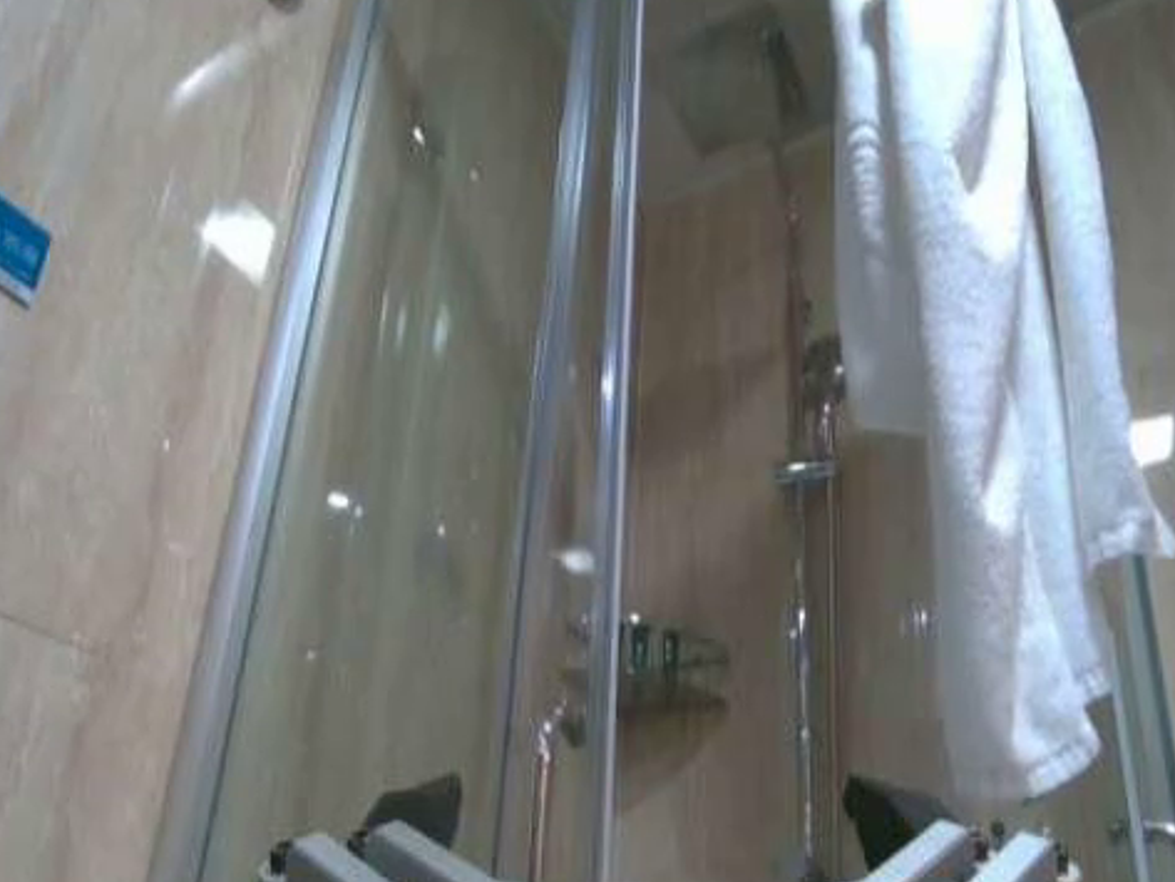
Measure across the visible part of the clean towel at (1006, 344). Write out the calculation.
Physical size ≈ 22.8 cm
Edge pixels: (848, 376), (1114, 323)
Size in the image = √((1114 − 848)² + (376 − 323)²) = 271 px
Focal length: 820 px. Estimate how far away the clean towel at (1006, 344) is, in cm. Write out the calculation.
Depth = focal length × physical size ÷ size in the image = 820 × 22.8 ÷ 271 = 69.0 cm
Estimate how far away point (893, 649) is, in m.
1.386
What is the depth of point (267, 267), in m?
0.967
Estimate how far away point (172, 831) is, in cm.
77.5
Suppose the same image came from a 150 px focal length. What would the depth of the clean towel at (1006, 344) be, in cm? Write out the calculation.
Depth = focal length × physical size ÷ size in the image = 150 × 22.8 ÷ 271 = 12.6 cm
